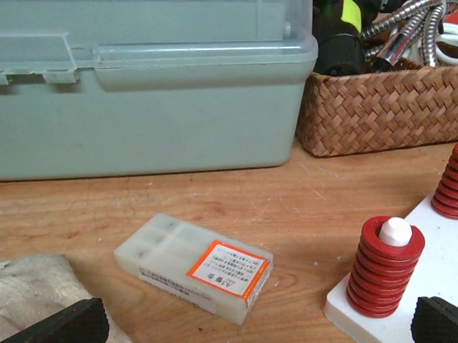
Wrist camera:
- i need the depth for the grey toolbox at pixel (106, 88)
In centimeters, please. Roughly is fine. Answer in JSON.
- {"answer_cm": 24}
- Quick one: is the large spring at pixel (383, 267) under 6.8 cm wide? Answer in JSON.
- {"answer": true}
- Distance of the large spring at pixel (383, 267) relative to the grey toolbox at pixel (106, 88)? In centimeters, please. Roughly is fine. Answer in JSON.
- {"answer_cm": 23}
